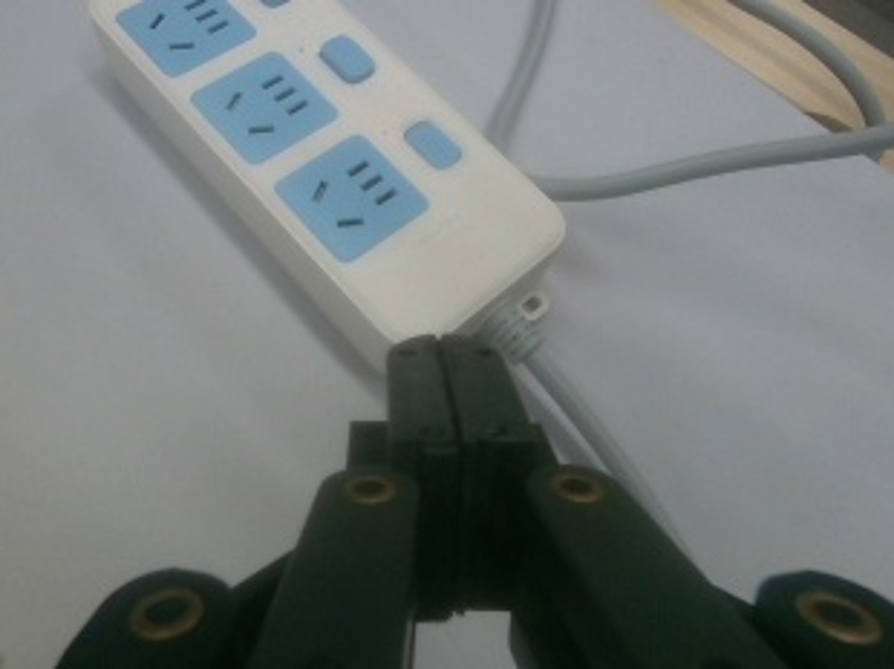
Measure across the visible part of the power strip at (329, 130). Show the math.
Actual size ~ 7.4 cm
Opposite edges: (242, 218), (399, 61)
Size in the image = sqrt((399 - 242)**2 + (218 - 61)**2) = 222 px
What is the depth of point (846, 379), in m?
0.215
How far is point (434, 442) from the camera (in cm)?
8.3
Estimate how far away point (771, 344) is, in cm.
21.7
